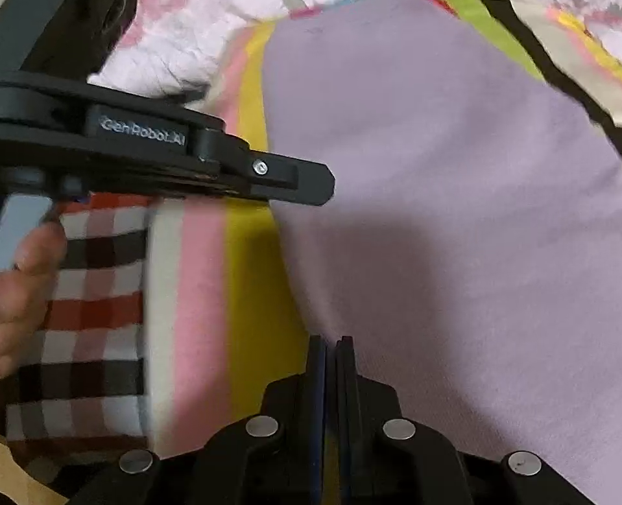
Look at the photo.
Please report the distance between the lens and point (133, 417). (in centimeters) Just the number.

31.8

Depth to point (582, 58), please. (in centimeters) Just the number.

31.0

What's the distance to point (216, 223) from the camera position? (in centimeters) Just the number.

18.3

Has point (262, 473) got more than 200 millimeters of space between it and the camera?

no

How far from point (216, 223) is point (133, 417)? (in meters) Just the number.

0.243

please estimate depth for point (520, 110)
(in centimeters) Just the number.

20.3

